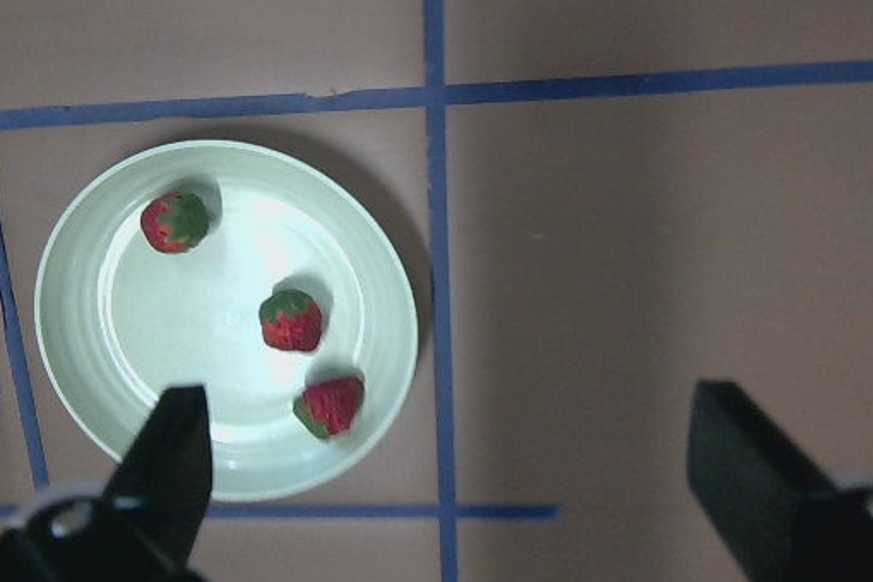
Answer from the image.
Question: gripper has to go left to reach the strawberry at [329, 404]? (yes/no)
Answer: Yes.

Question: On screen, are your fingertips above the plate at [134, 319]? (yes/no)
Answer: No.

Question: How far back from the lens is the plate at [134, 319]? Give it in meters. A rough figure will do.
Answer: 0.43

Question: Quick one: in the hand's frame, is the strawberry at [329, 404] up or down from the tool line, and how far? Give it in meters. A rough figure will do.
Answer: 0.11 down

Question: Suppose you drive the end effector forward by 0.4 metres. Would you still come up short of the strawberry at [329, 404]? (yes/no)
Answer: No.

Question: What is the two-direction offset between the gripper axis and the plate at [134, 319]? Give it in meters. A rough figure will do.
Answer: 0.15 left and 0.07 down

